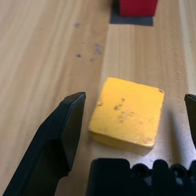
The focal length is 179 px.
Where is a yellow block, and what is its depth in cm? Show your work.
Position in the image: (127, 115)
Endpoints: (97, 103), (159, 119)
Span in pixels = sqrt((159 - 97)^2 + (119 - 103)^2) = 64 px
Actual span ≈ 3.8 cm
Distance = focal length * actual span / span in pixels = 179 * 3.8 / 64 = 10.6 cm
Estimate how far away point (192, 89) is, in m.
0.157
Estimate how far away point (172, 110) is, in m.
0.147
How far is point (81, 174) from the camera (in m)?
0.124
